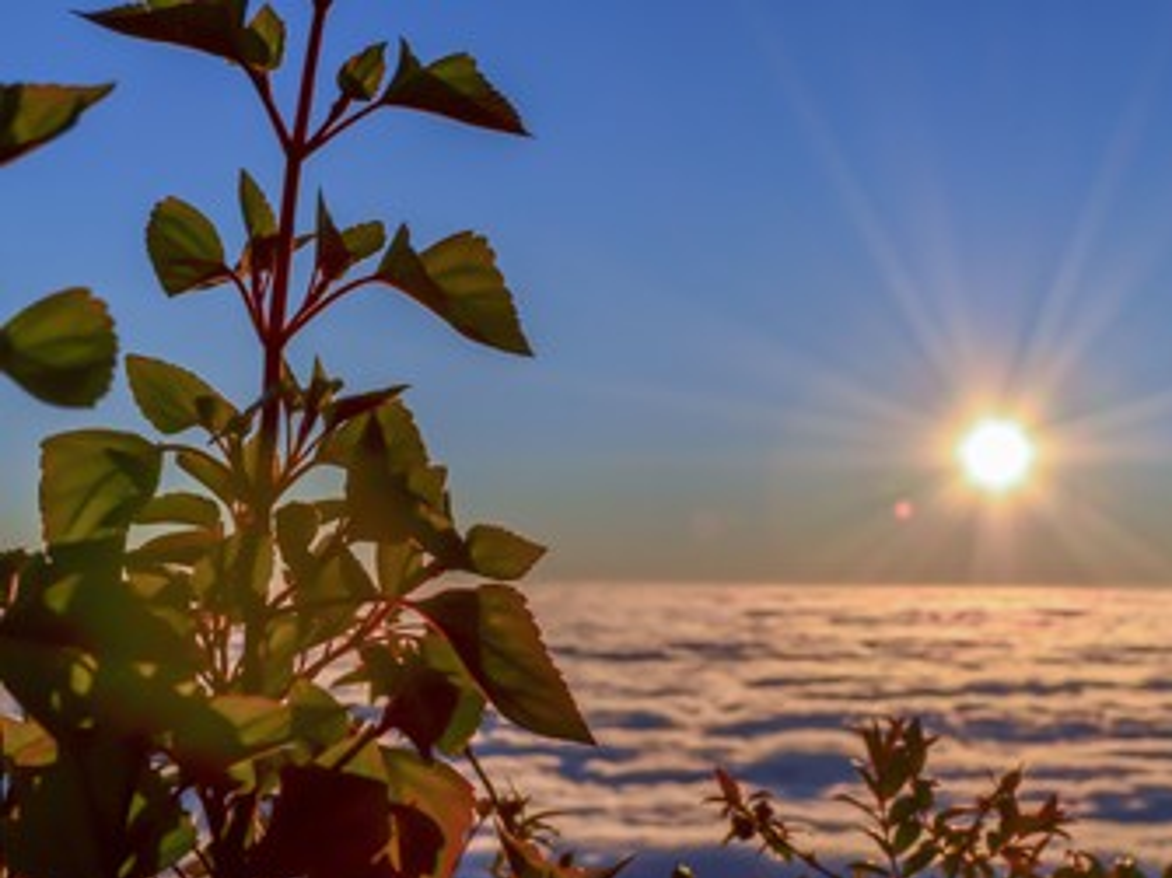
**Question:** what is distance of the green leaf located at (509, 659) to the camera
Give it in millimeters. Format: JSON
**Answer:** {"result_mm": 781}

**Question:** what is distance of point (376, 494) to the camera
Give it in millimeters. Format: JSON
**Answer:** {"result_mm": 764}

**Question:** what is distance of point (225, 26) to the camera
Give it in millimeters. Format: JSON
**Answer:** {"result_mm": 795}

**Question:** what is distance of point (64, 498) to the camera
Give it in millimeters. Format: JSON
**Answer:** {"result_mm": 757}

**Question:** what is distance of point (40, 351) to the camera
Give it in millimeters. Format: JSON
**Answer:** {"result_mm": 685}

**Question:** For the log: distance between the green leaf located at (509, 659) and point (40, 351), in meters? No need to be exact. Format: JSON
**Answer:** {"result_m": 0.17}

